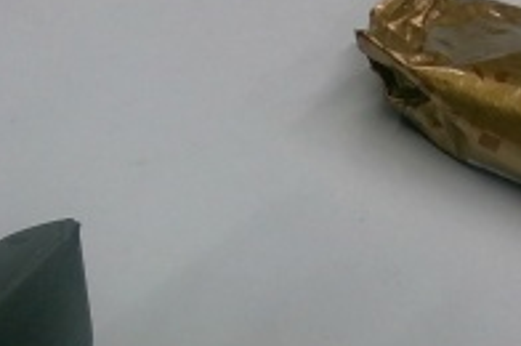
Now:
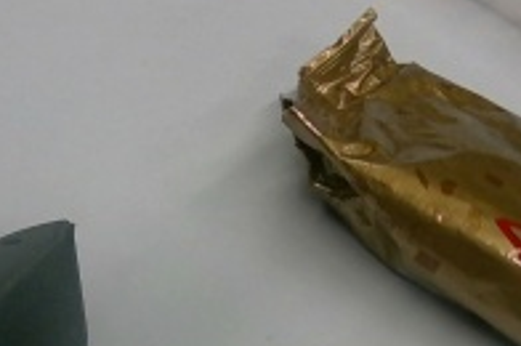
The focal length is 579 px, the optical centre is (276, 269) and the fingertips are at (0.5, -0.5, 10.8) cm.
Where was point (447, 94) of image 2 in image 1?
[503, 13]
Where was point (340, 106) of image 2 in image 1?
[407, 37]
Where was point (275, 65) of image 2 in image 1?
[351, 15]
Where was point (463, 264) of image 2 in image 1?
[520, 138]
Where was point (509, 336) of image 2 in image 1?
out of view
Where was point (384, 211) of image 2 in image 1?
[448, 104]
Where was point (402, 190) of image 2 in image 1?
[462, 84]
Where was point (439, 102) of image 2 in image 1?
[495, 20]
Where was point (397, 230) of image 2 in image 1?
[461, 119]
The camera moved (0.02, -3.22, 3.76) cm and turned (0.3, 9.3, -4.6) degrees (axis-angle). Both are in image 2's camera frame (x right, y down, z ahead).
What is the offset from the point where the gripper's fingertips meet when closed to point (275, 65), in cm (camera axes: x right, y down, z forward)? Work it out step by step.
Same point in image 1: (351, 15)
Lens distortion: small
Corrected for the turn = (351, 15) rotated by (-0.3, -9.3, 4.6) degrees = (276, 24)
Disparity in y = 24 - 65 = -41 px
Pixels from centre = 24 - 269 = -245 px
Depth = (focal length * move down - pixels from centre * move ahead) / disparity = (579 * (-3.22) - (-245) * 3.76) / (-41) = (-1864.38 - (-921.2)) / (-41) = -943.18 / (-41) = 23.0 cm
Right of the camera = (x - centre x) * depth / focal length = (275 - 276) * 23.0 / 579 = 0.0 cm
Down from the camera = (y - centre y) * depth / focal length = (65 - 269) * 23.0 / 579 = -8.1 cm
From the fingertips = (right, down, depth) - fingertips = (0.0, -8.1, 23.0) - (0.5, -0.5, 10.8) = (-0.5, -7.6, 12.2) cm
Between the fingers? no
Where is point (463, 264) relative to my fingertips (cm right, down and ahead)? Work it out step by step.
Same point in image 1: (520, 138)
Lens distortion: small
Corrected for the turn = (520, 138) rotated by (-0.3, -9.3, 4.6) degrees = (424, 163)
Disparity in y = 163 - 264 = -101 px
Pixels from centre = 163 - 269 = -106 px
Depth = (focal length * move down - pixels from centre * move ahead) / disparity = (579 * (-3.22) - (-106) * 3.76) / (-101) = (-1864.38 - (-398.56)) / (-101) = -1465.82 / (-101) = 14.5 cm
Right of the camera = (x - centre x) * depth / focal length = (463 - 276) * 14.5 / 579 = 4.7 cm
Down from the camera = (y - centre y) * depth / focal length = (264 - 269) * 14.5 / 579 = -0.1 cm
From the fingertips = (right, down, depth) - fingertips = (4.7, -0.1, 14.5) - (0.5, -0.5, 10.8) = (4.2, 0.4, 3.7) cm
Between the fingers? no
